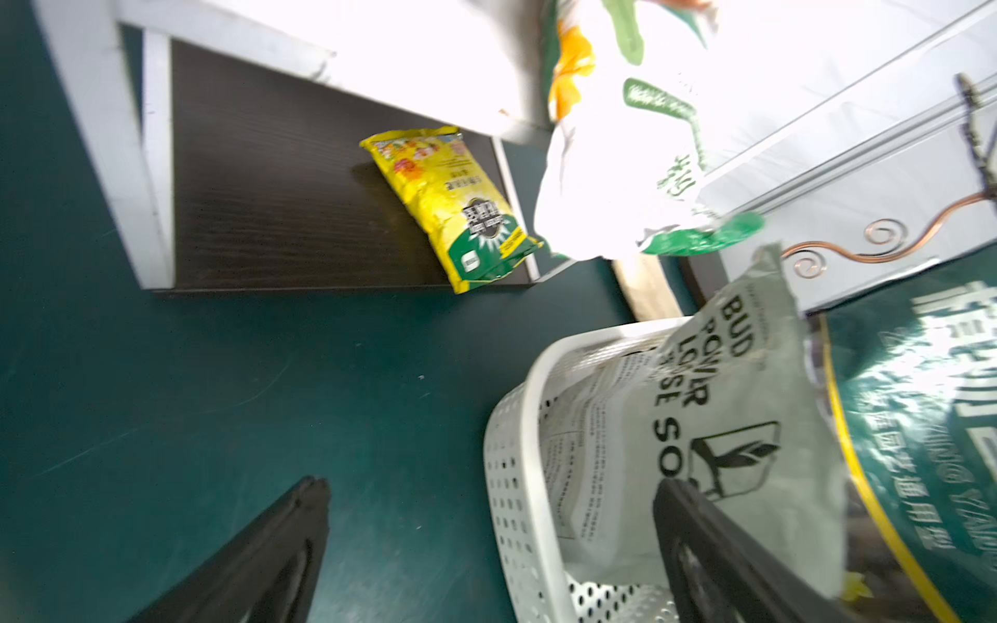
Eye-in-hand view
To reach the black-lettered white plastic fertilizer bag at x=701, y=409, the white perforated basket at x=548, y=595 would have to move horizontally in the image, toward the right.
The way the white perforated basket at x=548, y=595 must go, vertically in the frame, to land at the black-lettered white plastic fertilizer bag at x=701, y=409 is up.
